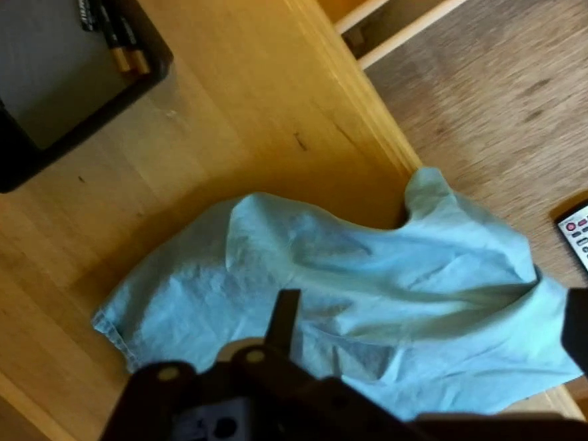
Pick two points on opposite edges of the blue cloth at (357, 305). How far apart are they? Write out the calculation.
Actual size ≈ 34.4 cm
Edge pixels: (112, 341), (549, 277)
Apparent size = sqrt((549 - 112)^2 + (341 - 277)^2) = 442 px
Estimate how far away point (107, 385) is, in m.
0.490
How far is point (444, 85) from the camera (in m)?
0.448
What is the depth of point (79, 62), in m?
0.349
